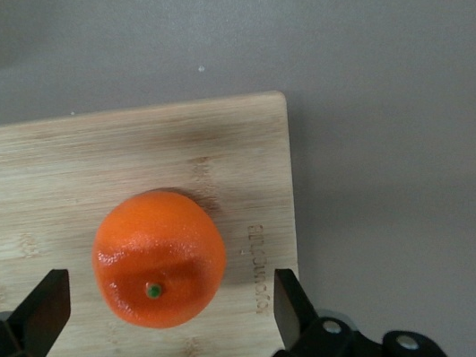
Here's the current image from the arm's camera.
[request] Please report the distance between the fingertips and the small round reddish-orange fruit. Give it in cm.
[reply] 1.3 cm
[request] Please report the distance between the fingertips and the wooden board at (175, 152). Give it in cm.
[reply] 8.1 cm
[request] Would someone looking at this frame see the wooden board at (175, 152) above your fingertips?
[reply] yes
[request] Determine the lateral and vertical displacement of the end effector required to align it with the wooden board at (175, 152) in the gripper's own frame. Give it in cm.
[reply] 0.2 cm to the left, then 5.3 cm up
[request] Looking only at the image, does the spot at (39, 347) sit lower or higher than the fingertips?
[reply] lower
